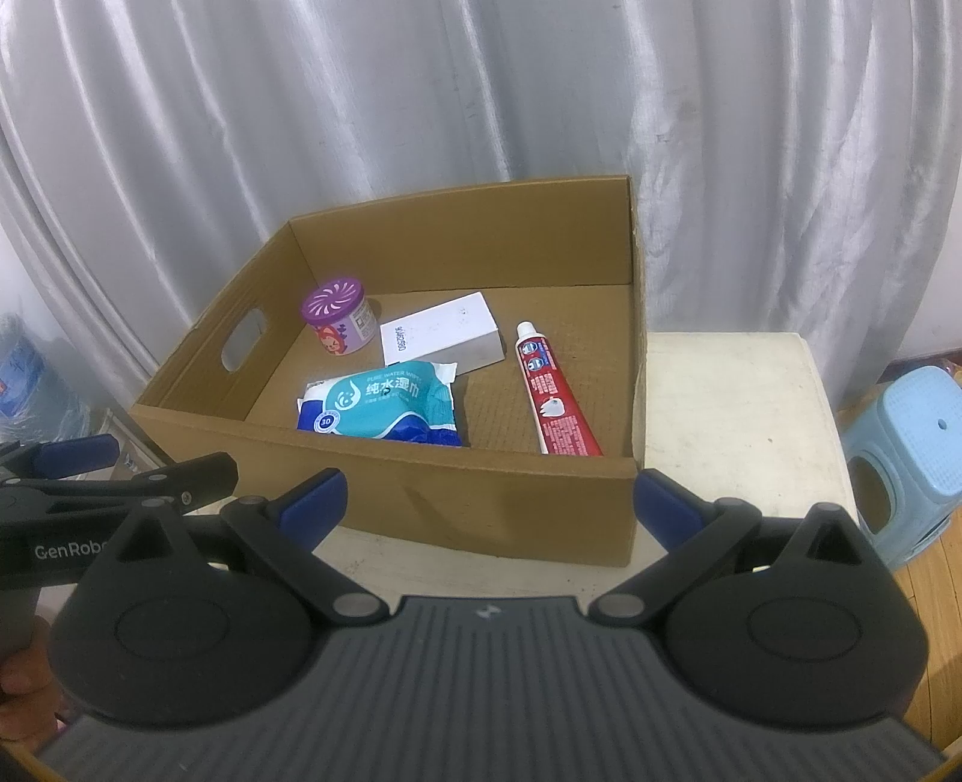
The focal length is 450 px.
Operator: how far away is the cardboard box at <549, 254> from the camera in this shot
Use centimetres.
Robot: Close to 43.9 centimetres.
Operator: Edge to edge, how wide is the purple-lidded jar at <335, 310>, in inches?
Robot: Somewhere near 2.4 inches.
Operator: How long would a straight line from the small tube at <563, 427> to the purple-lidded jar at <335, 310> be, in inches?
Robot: Looks like 10.2 inches.
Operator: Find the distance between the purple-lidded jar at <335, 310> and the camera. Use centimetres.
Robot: Around 43.5 centimetres.
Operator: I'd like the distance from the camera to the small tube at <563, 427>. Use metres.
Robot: 0.318 metres from the camera.
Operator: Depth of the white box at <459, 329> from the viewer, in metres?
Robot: About 0.390 metres.
